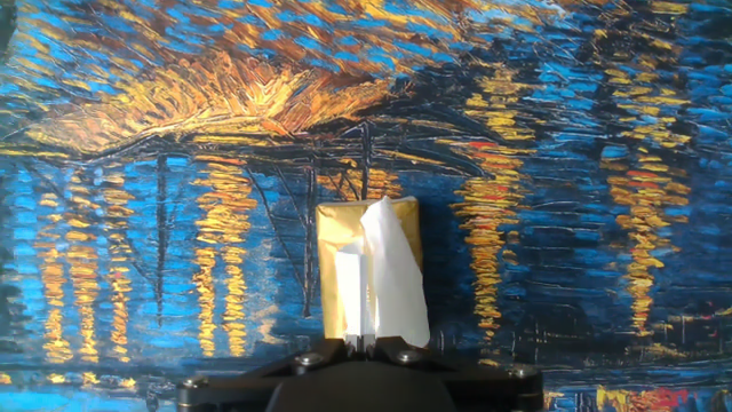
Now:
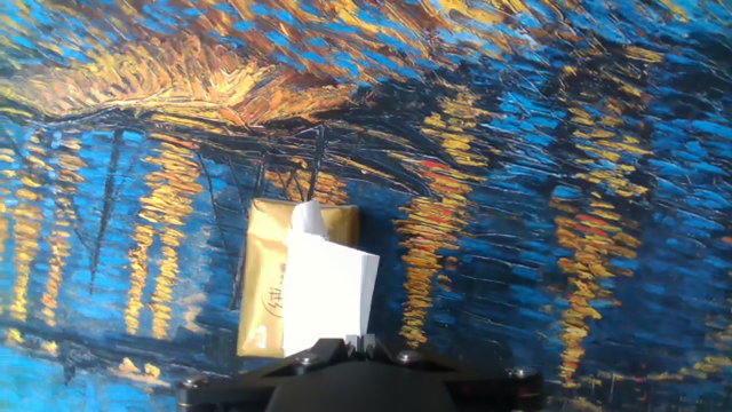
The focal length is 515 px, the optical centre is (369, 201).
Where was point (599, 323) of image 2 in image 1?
[663, 271]
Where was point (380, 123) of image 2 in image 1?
[422, 111]
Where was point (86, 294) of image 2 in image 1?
[155, 326]
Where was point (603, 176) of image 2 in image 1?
[646, 131]
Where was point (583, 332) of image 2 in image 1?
[649, 282]
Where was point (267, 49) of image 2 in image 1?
[298, 55]
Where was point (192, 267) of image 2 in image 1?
[259, 281]
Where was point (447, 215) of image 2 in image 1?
[503, 192]
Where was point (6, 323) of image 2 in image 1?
[79, 367]
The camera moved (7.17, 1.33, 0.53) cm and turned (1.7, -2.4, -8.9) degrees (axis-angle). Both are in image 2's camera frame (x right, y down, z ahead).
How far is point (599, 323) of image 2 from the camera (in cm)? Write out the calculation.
Match in image 1: (663, 271)
Lens distortion: small
Corrected for the turn = (663, 271) rotated by (-1.7, 2.4, 8.9) degrees = (678, 336)
Disparity in x = 678 - 599 = 79 px
Pixels from centre = 678 - 369 = 309 px
Depth = (focal length * move right - pixels from centre * move ahead) / disparity = (515 * 7.17 - 309 * 0.53) / 79 = (3692.55 - 163.77) / 79 = 3528.78 / 79 = 44.7 cm
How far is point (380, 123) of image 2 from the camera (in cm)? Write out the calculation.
Match in image 1: (422, 111)
Lens distortion: small
Corrected for the turn = (422, 111) rotated by (-1.7, 2.4, 8.9) degrees = (456, 137)
Disparity in x = 456 - 380 = 76 px
Pixels from centre = 456 - 369 = 87 px
Depth = (focal length * move right - pixels from centre * move ahead) / disparity = (515 * 7.17 - 87 * 0.53) / 76 = (3692.55 - 46.11) / 76 = 3646.44 / 76 = 48.0 cm
